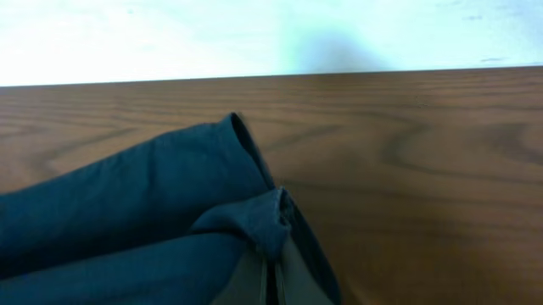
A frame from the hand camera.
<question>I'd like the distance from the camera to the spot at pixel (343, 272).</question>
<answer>about 7.6 inches</answer>
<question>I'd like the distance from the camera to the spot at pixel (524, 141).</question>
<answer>about 8.7 inches</answer>
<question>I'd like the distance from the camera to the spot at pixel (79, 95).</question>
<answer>about 12.4 inches</answer>
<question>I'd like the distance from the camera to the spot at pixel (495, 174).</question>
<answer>about 8.3 inches</answer>
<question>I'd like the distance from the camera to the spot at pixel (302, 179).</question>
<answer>about 9.0 inches</answer>
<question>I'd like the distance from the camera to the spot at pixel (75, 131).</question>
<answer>about 11.3 inches</answer>
